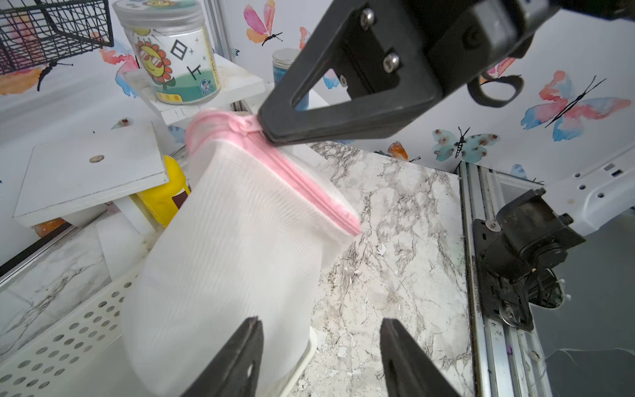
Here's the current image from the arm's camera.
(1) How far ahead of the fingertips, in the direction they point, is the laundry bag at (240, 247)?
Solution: 1.0 inches
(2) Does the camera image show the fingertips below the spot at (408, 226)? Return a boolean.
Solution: true
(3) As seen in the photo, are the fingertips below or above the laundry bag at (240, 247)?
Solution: below
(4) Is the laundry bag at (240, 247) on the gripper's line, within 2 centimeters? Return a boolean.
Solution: false
